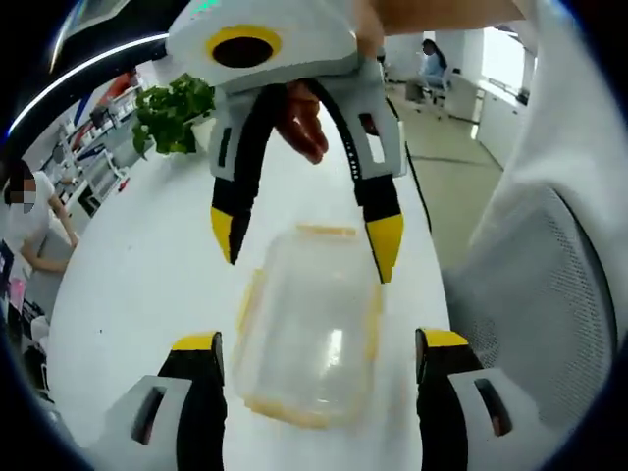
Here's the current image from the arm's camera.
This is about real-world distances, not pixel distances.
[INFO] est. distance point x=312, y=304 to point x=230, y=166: 18 centimetres
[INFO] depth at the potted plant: 35 centimetres
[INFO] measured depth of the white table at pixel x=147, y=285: 27 centimetres
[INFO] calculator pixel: not in frame
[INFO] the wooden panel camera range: not visible
